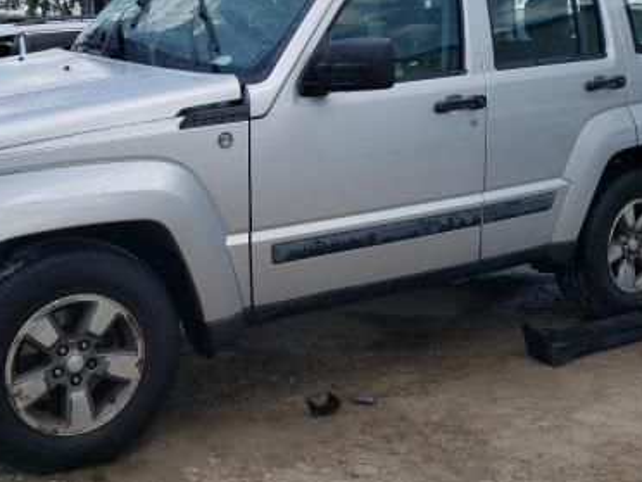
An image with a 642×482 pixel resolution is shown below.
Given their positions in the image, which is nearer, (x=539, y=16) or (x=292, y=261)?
(x=292, y=261)

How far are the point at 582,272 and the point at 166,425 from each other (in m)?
2.34

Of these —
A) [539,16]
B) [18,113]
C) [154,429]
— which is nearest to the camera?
[18,113]

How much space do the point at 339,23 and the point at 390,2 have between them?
1.06 feet

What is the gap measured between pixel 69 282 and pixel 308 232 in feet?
3.27

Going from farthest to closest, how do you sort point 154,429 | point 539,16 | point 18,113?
point 539,16 > point 154,429 > point 18,113

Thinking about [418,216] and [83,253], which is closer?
[83,253]

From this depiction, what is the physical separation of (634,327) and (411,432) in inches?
64.7

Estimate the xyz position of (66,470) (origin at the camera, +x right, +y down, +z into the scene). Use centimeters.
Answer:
(-92, 83, 322)

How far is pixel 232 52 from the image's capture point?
140 inches

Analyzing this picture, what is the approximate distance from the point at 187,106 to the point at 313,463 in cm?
140

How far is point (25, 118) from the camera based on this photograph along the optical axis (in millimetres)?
3002

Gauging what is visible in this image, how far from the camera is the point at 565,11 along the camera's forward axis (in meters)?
4.46

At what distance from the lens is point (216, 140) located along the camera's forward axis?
3298mm

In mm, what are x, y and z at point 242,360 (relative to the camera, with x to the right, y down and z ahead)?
(-388, 583, 4426)

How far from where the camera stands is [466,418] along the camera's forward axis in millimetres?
3826

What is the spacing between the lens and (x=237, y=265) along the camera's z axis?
3.44 m

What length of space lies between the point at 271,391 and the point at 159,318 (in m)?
0.97

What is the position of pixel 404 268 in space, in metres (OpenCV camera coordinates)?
(0.36, 0.12, 3.96)

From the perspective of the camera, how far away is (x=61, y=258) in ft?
9.95

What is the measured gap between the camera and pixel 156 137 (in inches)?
125

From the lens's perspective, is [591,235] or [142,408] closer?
[142,408]

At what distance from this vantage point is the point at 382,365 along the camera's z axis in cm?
443
